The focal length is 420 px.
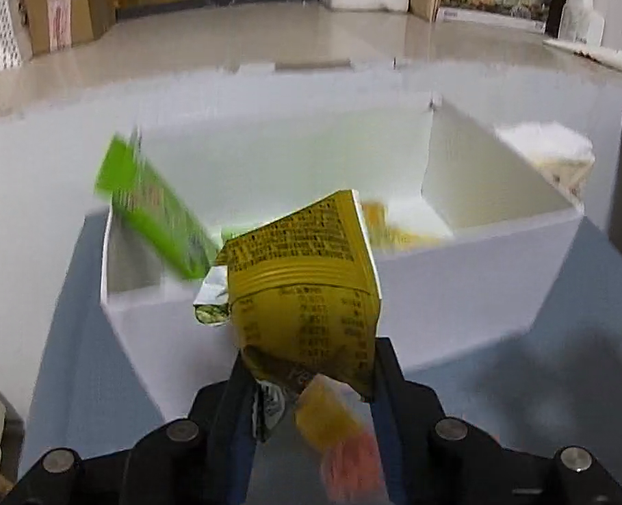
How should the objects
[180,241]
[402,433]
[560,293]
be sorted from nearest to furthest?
[402,433] < [180,241] < [560,293]

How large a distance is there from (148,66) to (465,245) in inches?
16.28

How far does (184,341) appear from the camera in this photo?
19.6cm

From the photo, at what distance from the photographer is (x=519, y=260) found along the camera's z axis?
0.23 meters

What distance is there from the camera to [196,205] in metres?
0.38

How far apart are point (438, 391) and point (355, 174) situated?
22.4 cm

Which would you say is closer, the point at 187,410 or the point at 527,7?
the point at 187,410

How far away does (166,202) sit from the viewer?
27.5cm

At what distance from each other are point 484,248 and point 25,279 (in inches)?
22.92

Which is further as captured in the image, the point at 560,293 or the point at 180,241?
the point at 560,293

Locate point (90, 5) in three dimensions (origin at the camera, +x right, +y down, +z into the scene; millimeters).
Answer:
(-386, -425, 566)

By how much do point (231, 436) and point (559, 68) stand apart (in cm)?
64.9

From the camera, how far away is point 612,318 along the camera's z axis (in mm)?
309

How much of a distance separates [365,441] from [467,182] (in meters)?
0.24

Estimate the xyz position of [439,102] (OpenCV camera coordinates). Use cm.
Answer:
(12.4, -14.3, 37.4)

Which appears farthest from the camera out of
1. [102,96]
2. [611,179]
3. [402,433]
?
[611,179]

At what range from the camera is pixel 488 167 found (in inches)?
12.79

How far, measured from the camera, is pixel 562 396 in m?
0.26

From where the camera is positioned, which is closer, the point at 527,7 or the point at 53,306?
the point at 53,306

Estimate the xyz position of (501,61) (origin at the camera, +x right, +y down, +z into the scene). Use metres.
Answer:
(0.259, -0.260, 0.489)

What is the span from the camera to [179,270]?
0.26m

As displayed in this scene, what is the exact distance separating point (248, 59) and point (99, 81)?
0.571 feet

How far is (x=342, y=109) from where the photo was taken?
35.9cm
